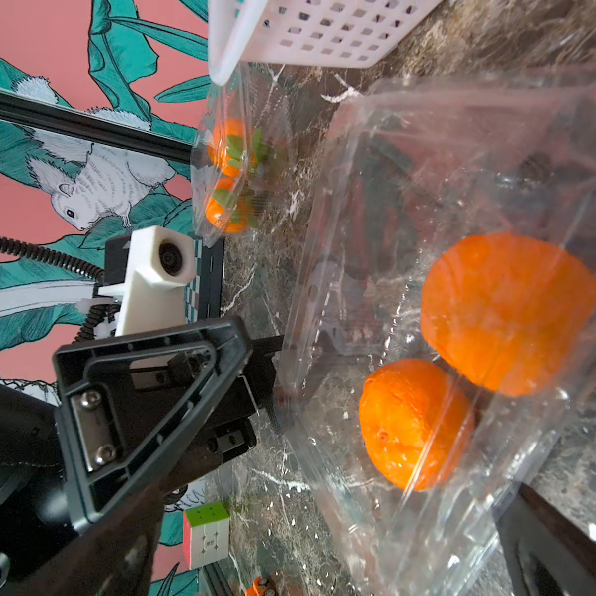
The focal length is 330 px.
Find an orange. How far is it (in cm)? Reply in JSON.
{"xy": [408, 392], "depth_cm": 15.0}
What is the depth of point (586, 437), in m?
0.13
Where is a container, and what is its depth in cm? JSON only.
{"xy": [573, 160], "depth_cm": 13.4}
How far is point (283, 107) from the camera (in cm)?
37.3
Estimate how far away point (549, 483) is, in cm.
13.8
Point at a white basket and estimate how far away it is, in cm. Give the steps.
Position in the image: (344, 34)
Opposite edges: (208, 42), (398, 42)
Size in the image = 398 − 208 = 190 px
Actual size ≈ 11.8 cm
Depth = focal length × actual size / size in the image = 330 × 11.8 / 190 = 20.5 cm
